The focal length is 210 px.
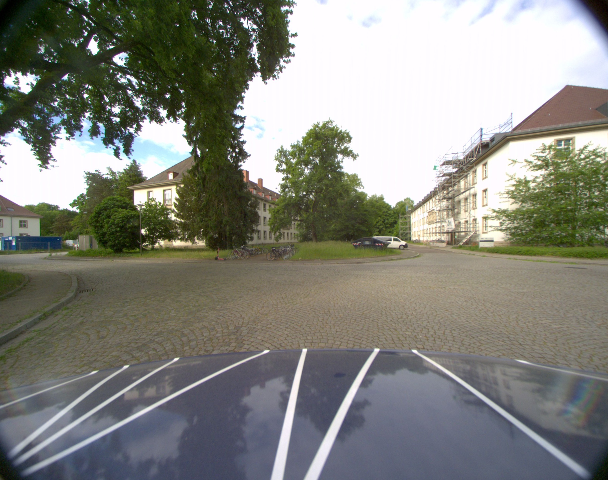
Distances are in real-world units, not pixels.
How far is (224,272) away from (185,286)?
3.21m

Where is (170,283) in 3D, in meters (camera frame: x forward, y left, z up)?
(8.85, 5.59, -1.69)

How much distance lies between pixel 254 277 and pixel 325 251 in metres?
9.01

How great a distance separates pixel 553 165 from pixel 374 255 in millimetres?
15979

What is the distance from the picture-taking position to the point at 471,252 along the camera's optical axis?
21.8m

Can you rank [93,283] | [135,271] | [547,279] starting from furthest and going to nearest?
1. [135,271]
2. [93,283]
3. [547,279]

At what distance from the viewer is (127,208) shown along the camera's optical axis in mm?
24650

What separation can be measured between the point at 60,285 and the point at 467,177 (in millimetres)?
44615

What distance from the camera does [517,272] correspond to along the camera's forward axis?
30.8 ft

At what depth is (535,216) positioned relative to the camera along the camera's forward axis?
16.8m

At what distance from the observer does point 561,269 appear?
10.5 meters

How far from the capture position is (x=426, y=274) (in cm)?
913

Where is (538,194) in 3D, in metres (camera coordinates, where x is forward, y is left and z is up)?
(17.70, -19.32, 3.95)

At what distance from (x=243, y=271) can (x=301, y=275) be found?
337 cm

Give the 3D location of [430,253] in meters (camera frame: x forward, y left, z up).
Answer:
(23.23, -13.64, -1.17)

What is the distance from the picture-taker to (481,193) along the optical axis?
2864 cm

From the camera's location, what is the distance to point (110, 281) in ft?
31.9

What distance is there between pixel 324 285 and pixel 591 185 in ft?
70.4

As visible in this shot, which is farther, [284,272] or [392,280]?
[284,272]

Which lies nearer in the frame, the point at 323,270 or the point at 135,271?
the point at 323,270

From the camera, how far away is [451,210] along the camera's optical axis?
37.7 meters

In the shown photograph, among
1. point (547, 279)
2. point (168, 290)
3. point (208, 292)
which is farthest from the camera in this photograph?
point (547, 279)

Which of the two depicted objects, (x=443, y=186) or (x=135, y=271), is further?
(x=443, y=186)
